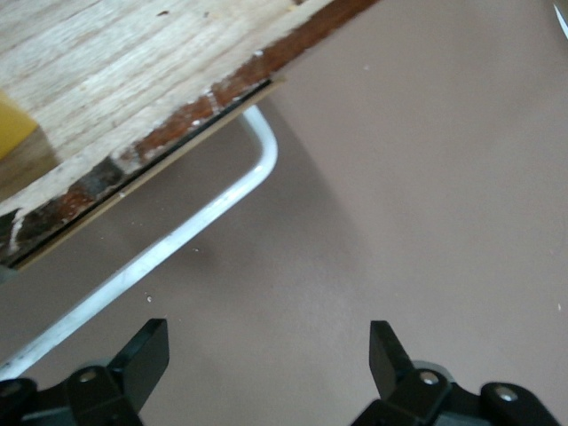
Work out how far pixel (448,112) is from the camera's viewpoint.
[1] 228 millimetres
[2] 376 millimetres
2
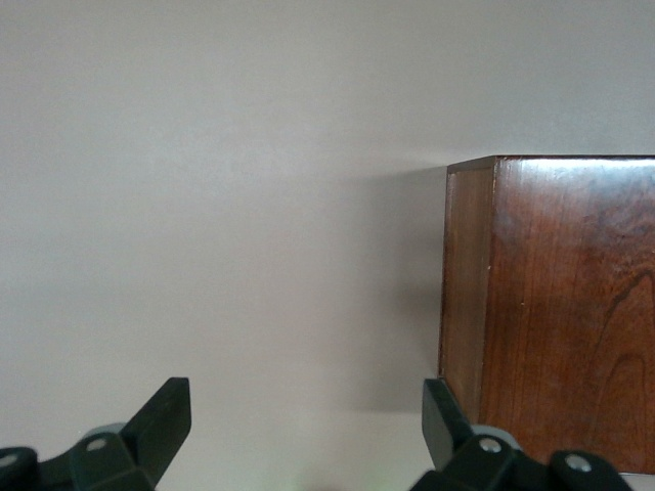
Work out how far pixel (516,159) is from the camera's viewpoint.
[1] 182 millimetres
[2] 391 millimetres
2
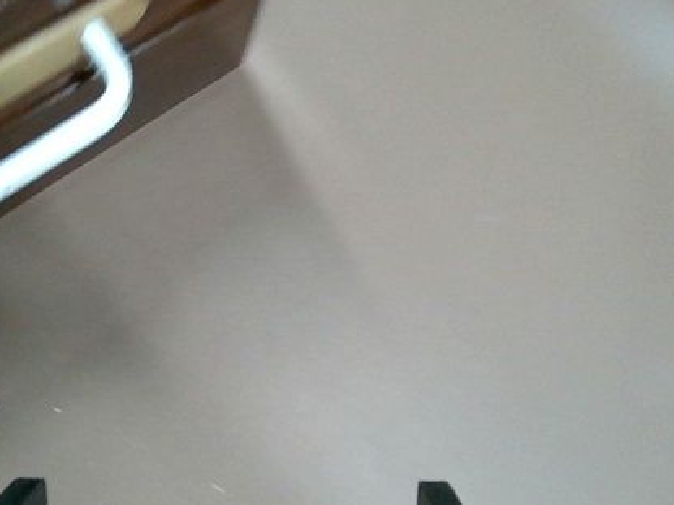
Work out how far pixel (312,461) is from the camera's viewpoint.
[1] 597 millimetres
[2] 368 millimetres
2
